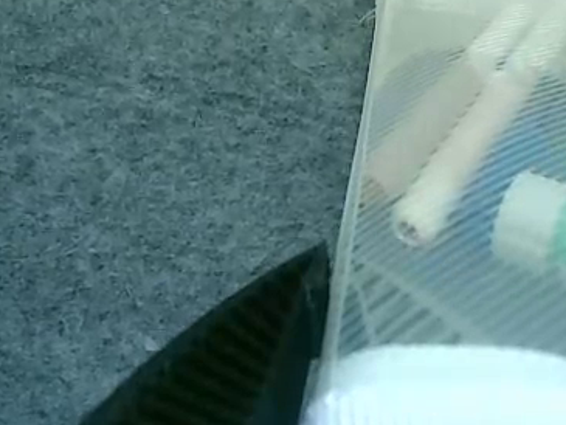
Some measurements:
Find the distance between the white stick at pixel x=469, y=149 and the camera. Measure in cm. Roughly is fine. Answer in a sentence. I'd say 22 cm.
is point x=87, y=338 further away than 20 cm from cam yes
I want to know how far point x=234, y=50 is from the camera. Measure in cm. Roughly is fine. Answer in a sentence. I'd estimate 27 cm.
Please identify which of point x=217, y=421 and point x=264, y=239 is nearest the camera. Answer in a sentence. The nearer one is point x=217, y=421.
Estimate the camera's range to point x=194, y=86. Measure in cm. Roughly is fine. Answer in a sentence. Its depth is about 27 cm.
